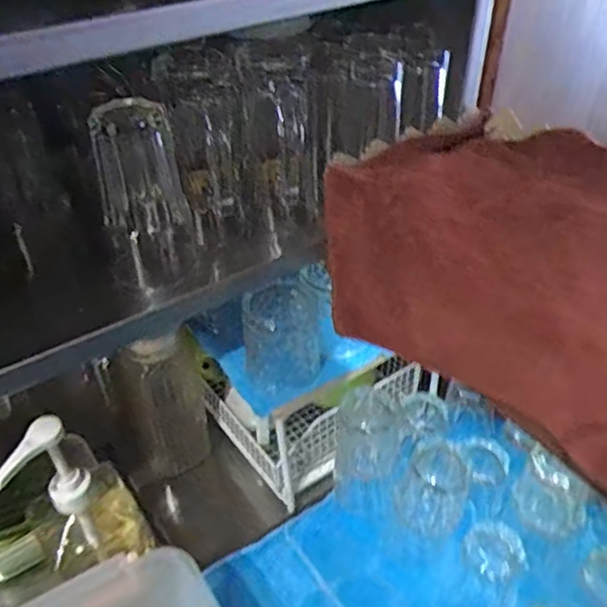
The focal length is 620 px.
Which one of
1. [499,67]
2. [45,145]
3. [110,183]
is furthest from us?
[499,67]

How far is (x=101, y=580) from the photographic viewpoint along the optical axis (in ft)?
2.000

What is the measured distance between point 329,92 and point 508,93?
0.307 m

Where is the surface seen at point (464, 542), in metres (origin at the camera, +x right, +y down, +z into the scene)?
(0.164, 0.245, 0.629)

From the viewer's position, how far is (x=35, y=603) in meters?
0.585

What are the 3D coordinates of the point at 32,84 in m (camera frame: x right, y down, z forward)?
(-0.232, -0.187, 0.533)

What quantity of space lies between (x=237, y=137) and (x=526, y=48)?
1.410 feet

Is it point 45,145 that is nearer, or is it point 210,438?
point 45,145

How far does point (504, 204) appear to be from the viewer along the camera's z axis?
0.540 m

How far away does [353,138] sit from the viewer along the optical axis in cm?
72.0

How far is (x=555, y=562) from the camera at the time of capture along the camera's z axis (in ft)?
2.127

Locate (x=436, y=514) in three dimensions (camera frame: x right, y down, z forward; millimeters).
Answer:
(134, 212, 620)

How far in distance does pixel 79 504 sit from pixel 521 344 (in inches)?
17.63

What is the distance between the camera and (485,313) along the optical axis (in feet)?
1.525

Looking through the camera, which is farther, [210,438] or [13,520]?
[210,438]

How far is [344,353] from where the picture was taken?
72.8cm

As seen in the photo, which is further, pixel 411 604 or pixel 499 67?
pixel 499 67

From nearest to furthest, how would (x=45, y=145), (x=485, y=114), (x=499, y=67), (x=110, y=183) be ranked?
(x=110, y=183) < (x=45, y=145) < (x=485, y=114) < (x=499, y=67)

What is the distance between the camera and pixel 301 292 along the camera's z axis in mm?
701

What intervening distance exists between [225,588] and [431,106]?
61.2cm

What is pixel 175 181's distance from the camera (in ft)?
1.958

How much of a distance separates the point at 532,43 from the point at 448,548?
0.640m

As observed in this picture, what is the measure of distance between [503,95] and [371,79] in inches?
11.21
